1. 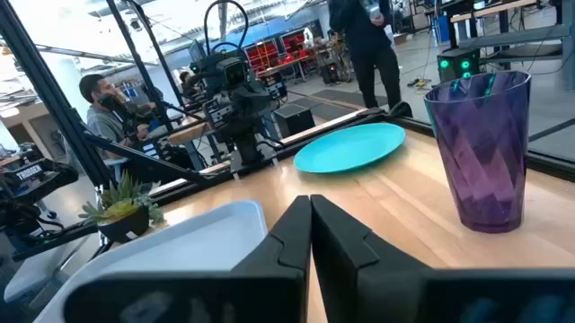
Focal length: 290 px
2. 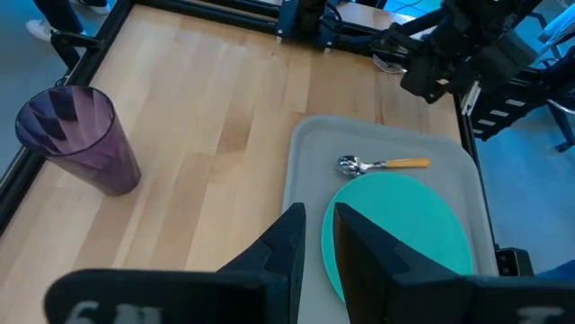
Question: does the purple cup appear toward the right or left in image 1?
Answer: Right

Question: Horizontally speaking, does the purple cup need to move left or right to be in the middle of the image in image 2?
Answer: Right

